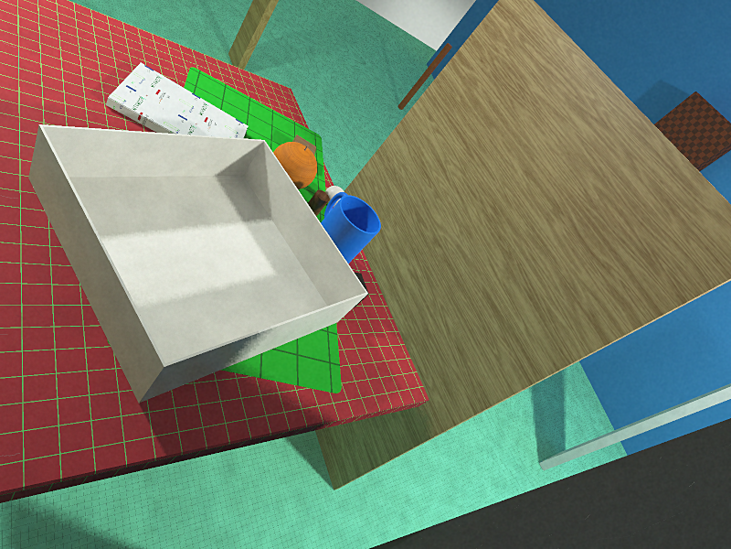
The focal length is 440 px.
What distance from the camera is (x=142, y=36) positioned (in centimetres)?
80.1

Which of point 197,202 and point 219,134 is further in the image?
point 219,134

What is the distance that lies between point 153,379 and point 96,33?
0.64 meters

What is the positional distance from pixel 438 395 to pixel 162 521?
2.431 feet

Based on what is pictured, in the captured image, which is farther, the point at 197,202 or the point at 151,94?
the point at 151,94

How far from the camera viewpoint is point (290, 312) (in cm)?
61.9

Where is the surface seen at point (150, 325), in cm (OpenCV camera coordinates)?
(-23.6, 5.6, 48.7)

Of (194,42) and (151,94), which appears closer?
(151,94)

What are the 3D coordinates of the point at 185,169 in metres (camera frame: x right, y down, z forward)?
(-0.260, -0.151, 0.643)

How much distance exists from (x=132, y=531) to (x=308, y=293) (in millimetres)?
821

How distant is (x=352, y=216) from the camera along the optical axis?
0.74 meters

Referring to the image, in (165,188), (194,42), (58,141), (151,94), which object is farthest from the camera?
(194,42)

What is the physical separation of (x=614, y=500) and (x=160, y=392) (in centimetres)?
40.3

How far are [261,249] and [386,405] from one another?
0.29 meters

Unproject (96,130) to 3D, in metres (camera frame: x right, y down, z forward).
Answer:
(-0.304, -0.163, 0.502)

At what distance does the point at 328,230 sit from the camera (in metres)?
0.69

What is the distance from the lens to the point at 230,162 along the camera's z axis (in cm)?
68.7

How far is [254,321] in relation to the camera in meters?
0.57

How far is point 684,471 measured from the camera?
27.9cm

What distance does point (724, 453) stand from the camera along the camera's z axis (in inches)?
11.12

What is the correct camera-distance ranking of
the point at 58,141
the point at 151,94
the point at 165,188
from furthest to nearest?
the point at 151,94 > the point at 165,188 > the point at 58,141

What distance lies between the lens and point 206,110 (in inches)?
29.95

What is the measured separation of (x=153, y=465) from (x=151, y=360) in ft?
0.36
